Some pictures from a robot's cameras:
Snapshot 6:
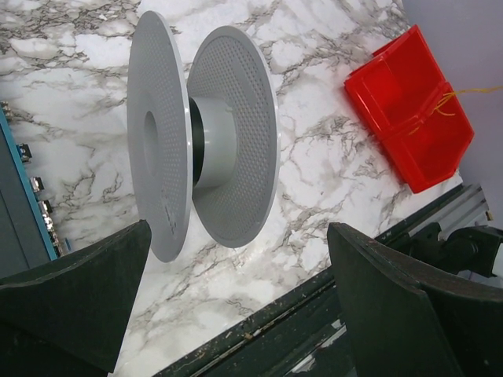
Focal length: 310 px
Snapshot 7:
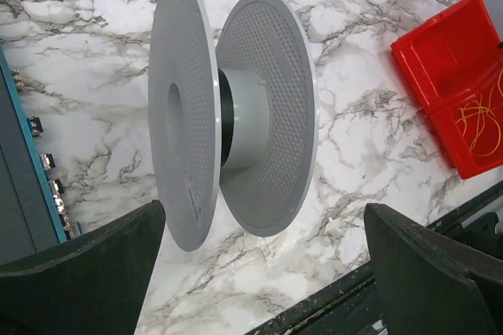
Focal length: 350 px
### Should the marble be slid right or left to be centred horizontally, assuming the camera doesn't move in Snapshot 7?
Right.

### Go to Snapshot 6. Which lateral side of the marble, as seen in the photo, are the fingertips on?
Right.

